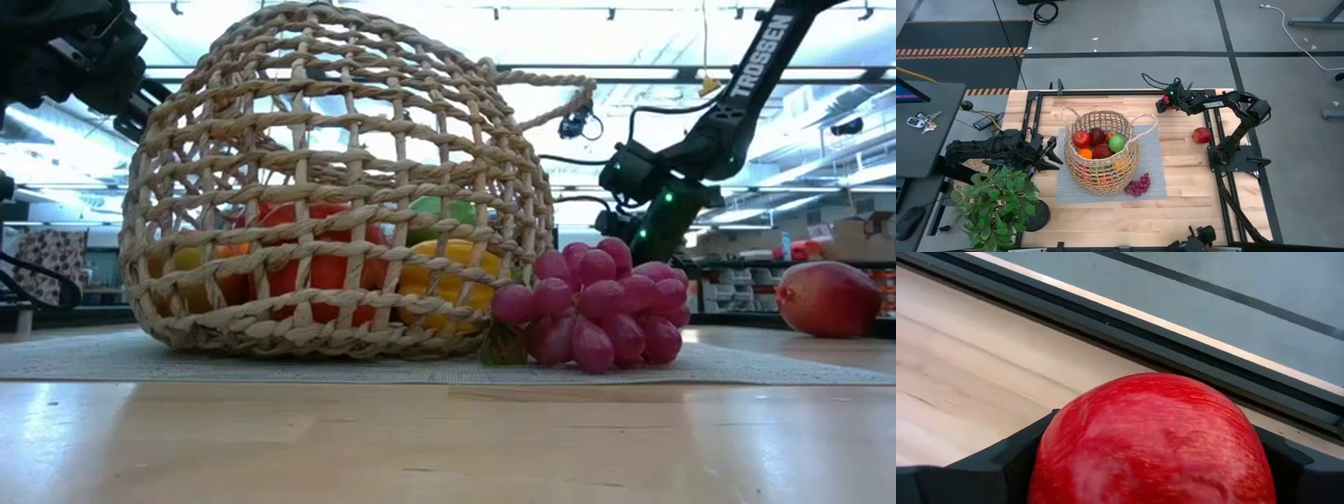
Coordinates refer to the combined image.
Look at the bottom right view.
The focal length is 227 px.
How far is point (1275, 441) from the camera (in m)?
0.072
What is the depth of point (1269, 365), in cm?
13.9
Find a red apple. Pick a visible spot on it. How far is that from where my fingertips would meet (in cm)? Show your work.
Where the fingertips would meet: pixel (1140, 417), depth: about 10.9 cm
Red apple: pixel (1151, 441), depth: about 5.9 cm
Ahead = object depth - fingertip depth = 5.9 - 10.9 = -5.0 cm
Right of the fingertips: about -0.2 cm
Down from the fingertips: about -0.2 cm
Total distance = sqrt(ahead^2 + right^2 + down^2) = sqrt((-5.0)^2 + (-0.2)^2 + (-0.2)^2) = 5.0 cm
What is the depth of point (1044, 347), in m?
0.155
